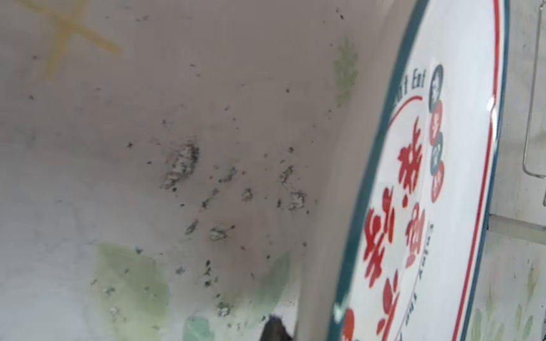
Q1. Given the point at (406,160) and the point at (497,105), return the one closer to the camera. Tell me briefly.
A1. Pretty sure it's the point at (406,160).

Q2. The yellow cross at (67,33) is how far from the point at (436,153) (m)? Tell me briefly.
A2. ~0.145 m

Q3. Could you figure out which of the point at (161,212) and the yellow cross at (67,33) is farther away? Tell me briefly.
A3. The point at (161,212) is further.

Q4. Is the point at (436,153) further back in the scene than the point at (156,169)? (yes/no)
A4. yes

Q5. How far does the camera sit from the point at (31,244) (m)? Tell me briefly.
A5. It's roughly 0.131 m from the lens.

